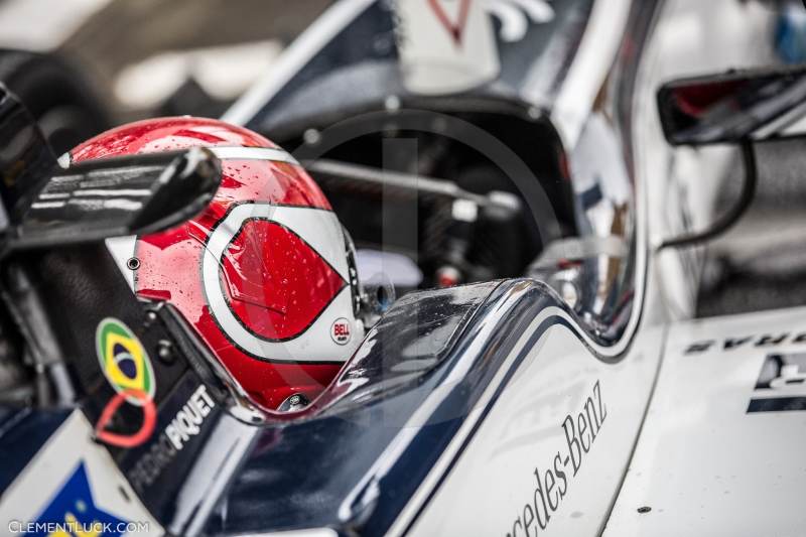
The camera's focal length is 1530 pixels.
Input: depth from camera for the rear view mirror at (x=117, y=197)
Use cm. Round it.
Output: 114 centimetres.
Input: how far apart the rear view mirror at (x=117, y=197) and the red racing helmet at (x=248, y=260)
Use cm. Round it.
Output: 32 centimetres.
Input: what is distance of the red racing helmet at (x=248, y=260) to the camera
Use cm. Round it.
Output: 145 centimetres.
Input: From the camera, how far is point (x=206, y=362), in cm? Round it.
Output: 129 centimetres.
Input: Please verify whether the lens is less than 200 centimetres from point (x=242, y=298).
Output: Yes.
